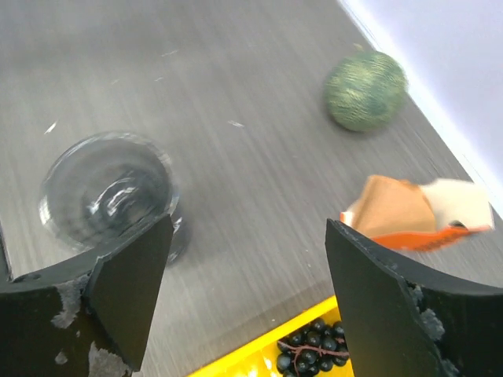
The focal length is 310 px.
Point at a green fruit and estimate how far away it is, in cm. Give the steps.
Position in the image: (365, 88)
Edges: (354, 56), (378, 127)
Size in pixels = sqrt((378 - 354)^2 + (127 - 56)^2) = 75 px
True size ≈ 11.2 cm
Distance = focal length * true size / size in pixels = 310 * 11.2 / 75 = 46.3 cm
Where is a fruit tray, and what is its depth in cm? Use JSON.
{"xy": [254, 360], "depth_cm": 38.6}
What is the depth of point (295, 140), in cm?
51.6
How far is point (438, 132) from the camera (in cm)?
55.2
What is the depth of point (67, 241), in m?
0.23
